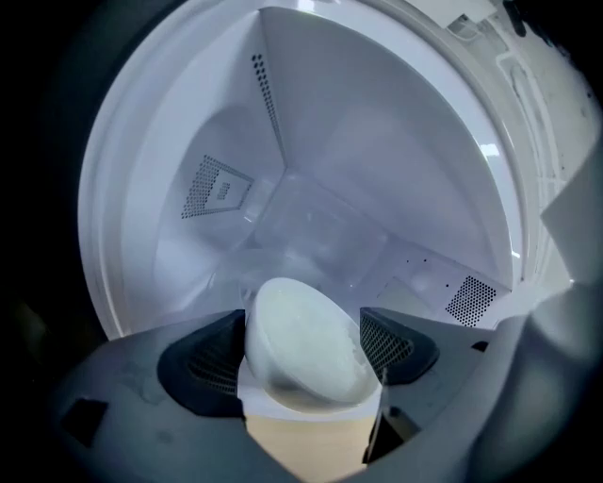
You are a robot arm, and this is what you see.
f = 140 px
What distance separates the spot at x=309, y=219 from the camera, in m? 0.292 m
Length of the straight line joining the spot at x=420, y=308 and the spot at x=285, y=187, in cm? 31.5 cm
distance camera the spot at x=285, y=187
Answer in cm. 26.9 cm
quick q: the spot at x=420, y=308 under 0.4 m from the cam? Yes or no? Yes
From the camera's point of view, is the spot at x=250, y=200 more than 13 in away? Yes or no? No
